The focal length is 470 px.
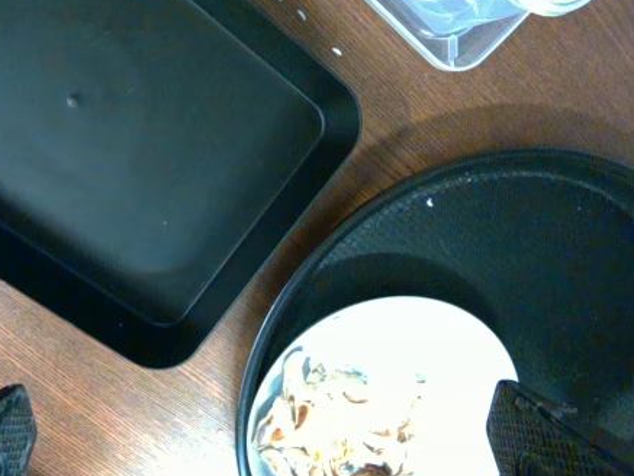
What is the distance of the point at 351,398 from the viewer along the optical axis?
0.31 metres

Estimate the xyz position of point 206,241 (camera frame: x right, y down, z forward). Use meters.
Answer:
(-0.068, 0.002, 0.285)

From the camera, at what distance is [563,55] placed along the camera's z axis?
31.6cm

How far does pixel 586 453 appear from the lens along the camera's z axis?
72mm

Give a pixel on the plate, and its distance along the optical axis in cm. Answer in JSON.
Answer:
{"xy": [438, 344], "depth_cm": 32.6}

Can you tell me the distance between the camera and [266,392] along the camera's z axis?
0.964 ft

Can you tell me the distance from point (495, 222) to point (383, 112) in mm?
106

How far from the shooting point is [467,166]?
30.1cm

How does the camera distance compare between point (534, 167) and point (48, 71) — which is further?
point (534, 167)

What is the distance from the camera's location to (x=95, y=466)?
299 millimetres

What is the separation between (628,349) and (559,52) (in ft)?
0.72

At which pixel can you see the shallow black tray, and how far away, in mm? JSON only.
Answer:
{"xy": [77, 141], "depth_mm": 256}

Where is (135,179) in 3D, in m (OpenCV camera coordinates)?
(-0.107, -0.035, 0.268)

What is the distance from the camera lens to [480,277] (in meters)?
0.33

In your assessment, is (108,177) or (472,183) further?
(472,183)

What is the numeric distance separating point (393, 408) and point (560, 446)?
0.26 meters

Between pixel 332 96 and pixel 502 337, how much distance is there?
0.21 meters

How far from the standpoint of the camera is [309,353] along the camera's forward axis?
30.3 centimetres

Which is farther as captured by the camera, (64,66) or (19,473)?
(64,66)
